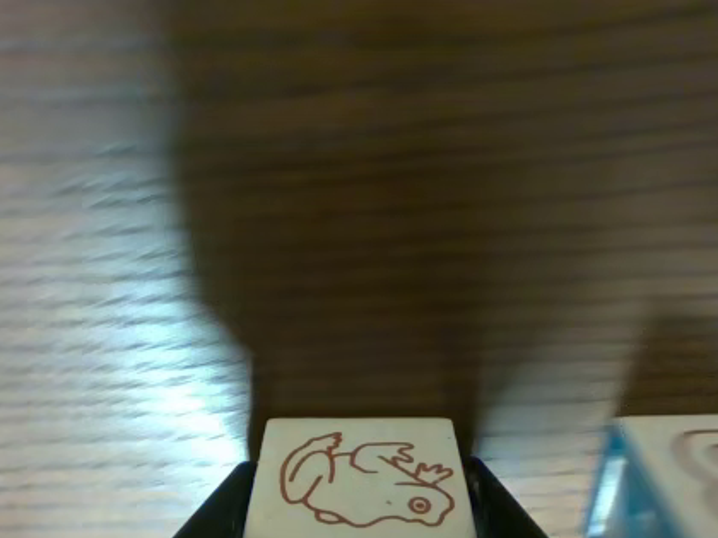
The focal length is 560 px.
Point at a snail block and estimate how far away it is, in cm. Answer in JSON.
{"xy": [361, 537], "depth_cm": 7.2}
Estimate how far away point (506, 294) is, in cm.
8.1
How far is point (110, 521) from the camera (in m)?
0.105
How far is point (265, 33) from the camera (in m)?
0.065
